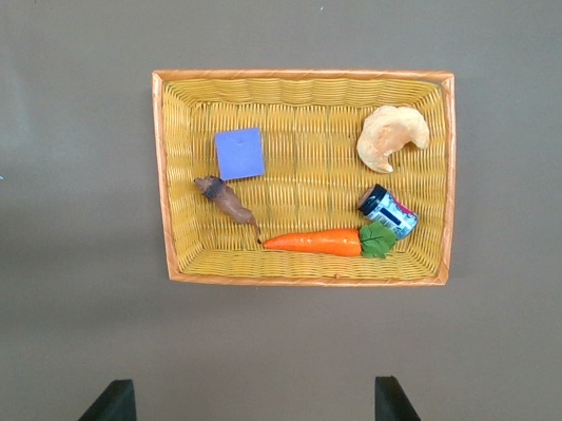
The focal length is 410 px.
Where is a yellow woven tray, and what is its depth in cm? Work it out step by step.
Position in the image: (308, 112)
Endpoints: (159, 177), (453, 177)
Size in pixels = 453 - 159 = 294 px
Real size ≈ 39.5 cm
Depth = focal length * real size / size in pixels = 410 * 39.5 / 294 = 55.1 cm
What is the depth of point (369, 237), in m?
0.59
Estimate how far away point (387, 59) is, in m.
0.58
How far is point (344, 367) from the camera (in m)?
0.65
